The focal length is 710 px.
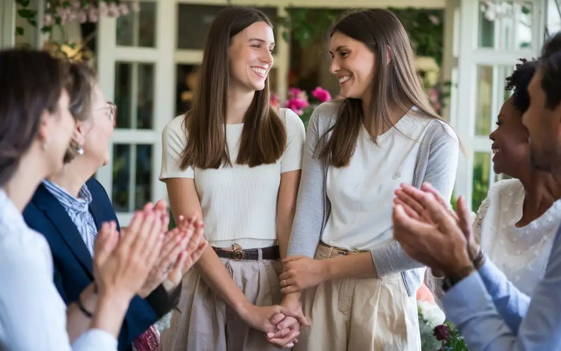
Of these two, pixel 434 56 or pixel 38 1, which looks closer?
pixel 38 1

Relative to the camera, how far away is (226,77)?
2.28m

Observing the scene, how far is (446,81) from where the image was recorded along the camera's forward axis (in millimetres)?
6276

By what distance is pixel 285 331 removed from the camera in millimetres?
2057

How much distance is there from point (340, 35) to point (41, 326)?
1.33m

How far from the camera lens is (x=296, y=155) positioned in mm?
2268

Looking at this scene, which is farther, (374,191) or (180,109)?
(180,109)

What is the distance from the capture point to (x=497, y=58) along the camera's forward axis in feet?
18.5

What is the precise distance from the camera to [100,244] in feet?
4.41

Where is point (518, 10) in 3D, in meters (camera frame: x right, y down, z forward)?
(1.90, -1.32, 5.61)

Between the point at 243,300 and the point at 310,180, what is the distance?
1.34 ft

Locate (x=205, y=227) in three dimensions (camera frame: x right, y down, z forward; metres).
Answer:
(-0.23, 0.16, 2.22)

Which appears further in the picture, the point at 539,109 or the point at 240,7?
the point at 240,7

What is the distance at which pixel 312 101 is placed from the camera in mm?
7611

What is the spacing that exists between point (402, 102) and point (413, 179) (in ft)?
0.81

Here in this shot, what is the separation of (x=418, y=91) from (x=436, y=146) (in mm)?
222

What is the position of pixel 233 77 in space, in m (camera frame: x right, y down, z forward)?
(-0.15, -0.31, 2.29)

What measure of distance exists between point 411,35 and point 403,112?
460 centimetres

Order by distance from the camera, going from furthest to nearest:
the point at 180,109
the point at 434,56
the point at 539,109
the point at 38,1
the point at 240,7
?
1. the point at 180,109
2. the point at 434,56
3. the point at 38,1
4. the point at 240,7
5. the point at 539,109

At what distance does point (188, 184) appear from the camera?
2229 mm

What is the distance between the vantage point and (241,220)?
218cm

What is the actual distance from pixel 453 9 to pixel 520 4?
687 millimetres

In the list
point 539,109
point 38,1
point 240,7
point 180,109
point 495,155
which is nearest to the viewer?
point 539,109
